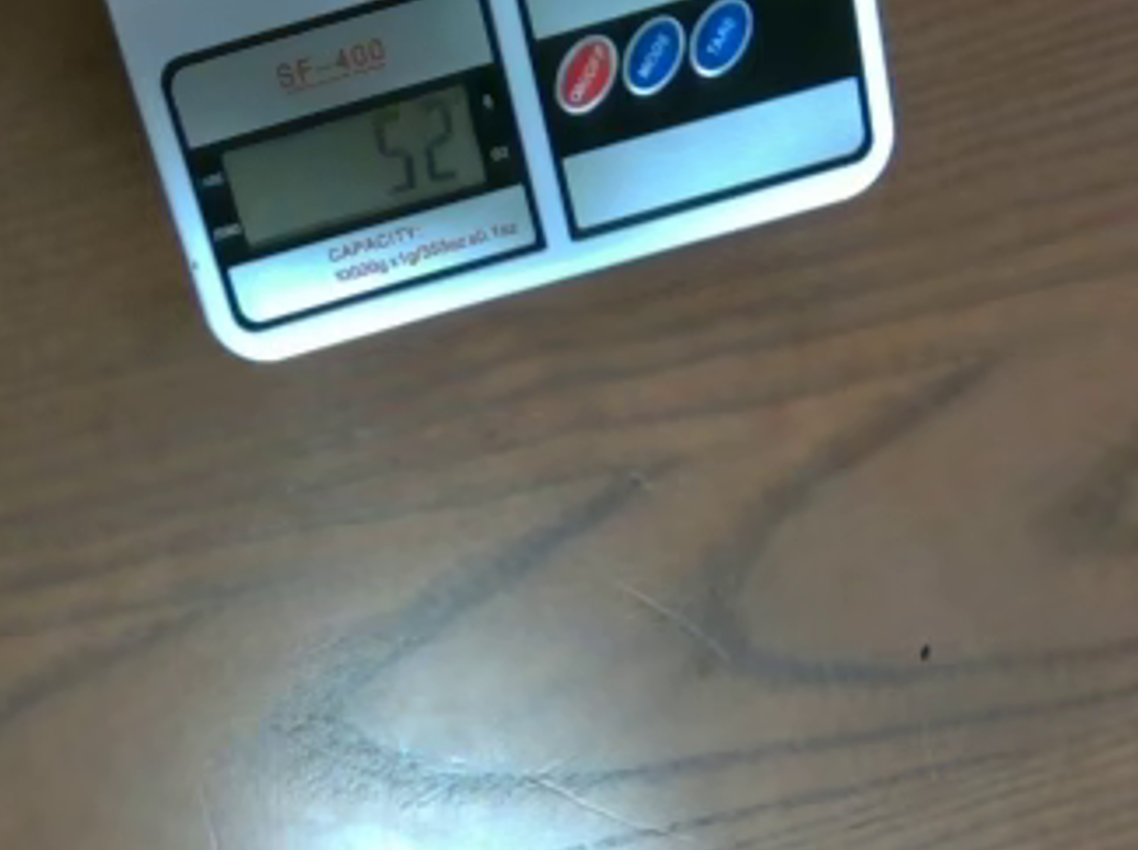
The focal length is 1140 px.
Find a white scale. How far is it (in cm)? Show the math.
Location: (449, 138)
Endpoints: (159, 162), (884, 162)
Apparent span = 884 - 159 = 725 px
Physical span ≈ 15.3 cm
Distance from the camera = focal length × physical span / apparent span = 1140 × 15.3 / 725 = 24.1 cm
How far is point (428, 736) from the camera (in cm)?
27.3
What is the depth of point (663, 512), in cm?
26.7
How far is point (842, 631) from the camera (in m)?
0.273
